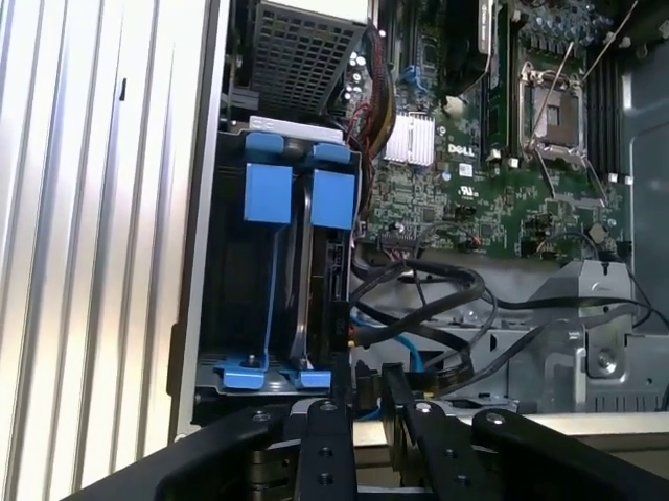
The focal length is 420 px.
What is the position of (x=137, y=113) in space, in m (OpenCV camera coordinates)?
(-0.157, -0.114, 0.328)

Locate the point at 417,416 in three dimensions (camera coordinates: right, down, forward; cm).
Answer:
(2.2, 4.2, 10.8)

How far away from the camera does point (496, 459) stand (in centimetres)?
9.8

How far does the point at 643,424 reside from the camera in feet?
0.699

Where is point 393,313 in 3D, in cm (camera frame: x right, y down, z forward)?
(5.0, 4.8, 34.5)

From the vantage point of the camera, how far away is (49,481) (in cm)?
28.2

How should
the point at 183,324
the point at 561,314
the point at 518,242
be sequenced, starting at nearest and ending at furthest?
the point at 183,324, the point at 561,314, the point at 518,242

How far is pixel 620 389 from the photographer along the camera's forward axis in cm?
29.4

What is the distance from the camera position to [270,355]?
0.211 metres

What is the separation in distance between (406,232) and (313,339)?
0.596ft

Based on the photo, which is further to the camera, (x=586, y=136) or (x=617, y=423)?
(x=586, y=136)

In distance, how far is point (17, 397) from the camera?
11.03 inches

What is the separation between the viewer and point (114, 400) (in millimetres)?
302

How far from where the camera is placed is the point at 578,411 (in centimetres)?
21.3

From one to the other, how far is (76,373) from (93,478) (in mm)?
76

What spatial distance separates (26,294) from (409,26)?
372 mm

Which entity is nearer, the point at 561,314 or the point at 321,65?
the point at 321,65

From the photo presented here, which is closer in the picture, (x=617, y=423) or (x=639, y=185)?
(x=617, y=423)

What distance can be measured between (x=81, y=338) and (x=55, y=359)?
0.067ft

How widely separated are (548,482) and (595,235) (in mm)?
374

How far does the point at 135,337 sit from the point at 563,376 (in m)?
0.289

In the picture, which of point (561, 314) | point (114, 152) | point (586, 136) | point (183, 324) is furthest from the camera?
point (586, 136)

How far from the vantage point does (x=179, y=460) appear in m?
0.085
